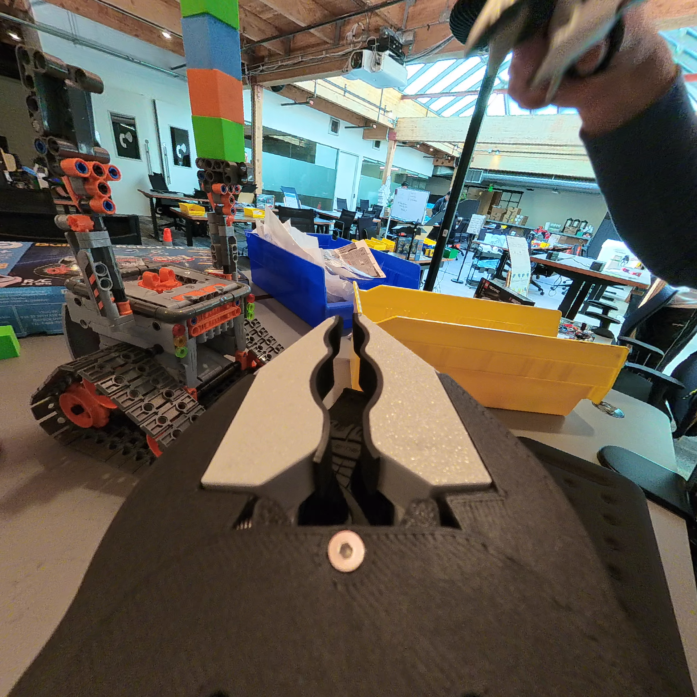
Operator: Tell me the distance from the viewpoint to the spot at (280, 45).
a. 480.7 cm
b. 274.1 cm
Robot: a
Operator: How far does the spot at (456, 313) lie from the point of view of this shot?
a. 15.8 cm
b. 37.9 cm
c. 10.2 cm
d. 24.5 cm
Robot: b
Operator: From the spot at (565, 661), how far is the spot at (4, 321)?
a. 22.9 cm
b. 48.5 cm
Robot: b
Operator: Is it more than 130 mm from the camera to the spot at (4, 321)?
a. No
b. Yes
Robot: b
